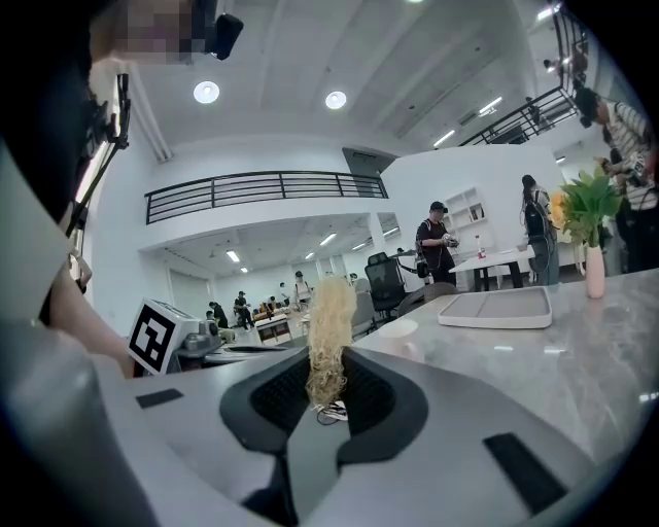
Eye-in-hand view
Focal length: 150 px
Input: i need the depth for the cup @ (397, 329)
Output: The cup @ (397, 329) appears at a camera distance of 10.9 inches.
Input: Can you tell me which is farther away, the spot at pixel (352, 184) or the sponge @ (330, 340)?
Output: Of the two, the spot at pixel (352, 184) and the sponge @ (330, 340), the farther is the spot at pixel (352, 184).
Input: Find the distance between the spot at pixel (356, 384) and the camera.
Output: From where the picture was taken, the spot at pixel (356, 384) is about 3.1 inches away.
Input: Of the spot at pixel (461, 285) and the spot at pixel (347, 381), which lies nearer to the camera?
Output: Weighing the spot at pixel (461, 285) against the spot at pixel (347, 381) for camera distance, the nearer is the spot at pixel (347, 381).
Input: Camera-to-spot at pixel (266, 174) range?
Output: From the lens, the spot at pixel (266, 174) is about 117.9 inches away.
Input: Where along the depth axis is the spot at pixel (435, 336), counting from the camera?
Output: The estimated depth of the spot at pixel (435, 336) from the camera is 13.7 inches.
